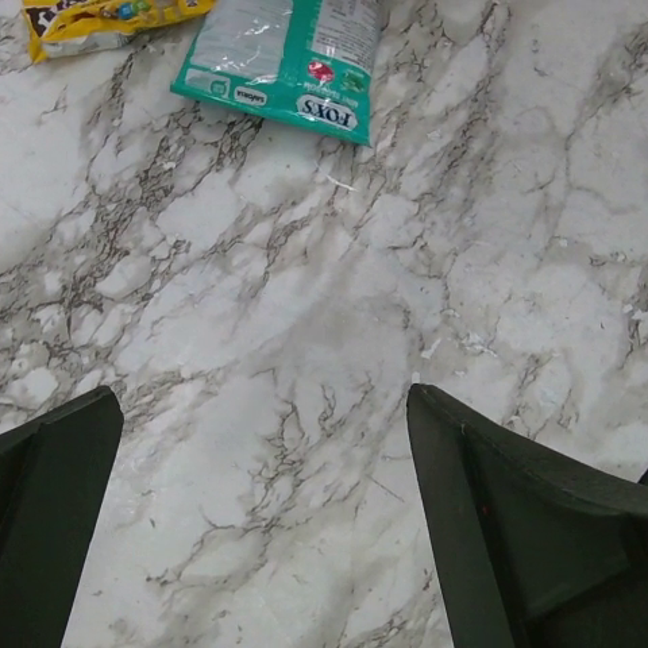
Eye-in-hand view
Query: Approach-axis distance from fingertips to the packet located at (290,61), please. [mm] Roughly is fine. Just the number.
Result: 279
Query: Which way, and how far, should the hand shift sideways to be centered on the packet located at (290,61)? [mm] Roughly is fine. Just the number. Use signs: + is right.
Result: +11
